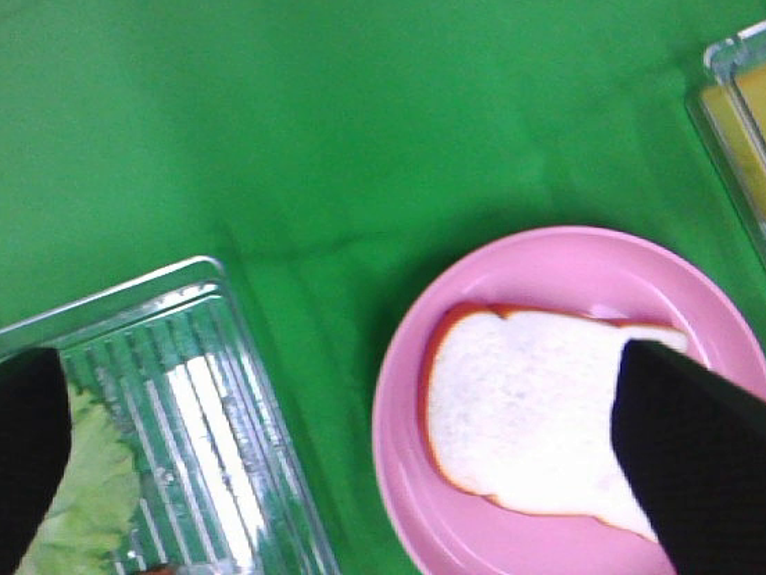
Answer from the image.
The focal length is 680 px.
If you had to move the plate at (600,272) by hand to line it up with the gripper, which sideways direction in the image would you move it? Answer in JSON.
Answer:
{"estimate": "left"}
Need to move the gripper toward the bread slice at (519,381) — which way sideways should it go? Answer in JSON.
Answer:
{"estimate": "right"}
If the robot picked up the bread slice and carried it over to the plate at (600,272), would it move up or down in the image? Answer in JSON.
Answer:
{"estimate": "up"}
